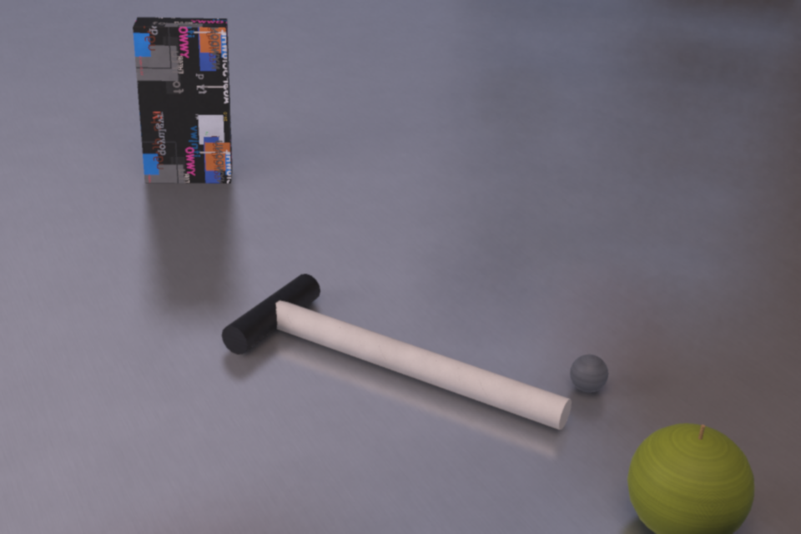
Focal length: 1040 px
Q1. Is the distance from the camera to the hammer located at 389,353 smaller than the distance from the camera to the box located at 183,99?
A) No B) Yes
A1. B

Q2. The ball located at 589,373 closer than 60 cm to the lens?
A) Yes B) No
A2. B

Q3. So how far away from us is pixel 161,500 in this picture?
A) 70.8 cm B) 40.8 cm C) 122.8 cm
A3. A

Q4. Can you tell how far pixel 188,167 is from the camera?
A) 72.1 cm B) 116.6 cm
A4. B

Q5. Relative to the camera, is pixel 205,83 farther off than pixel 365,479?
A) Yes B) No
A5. A

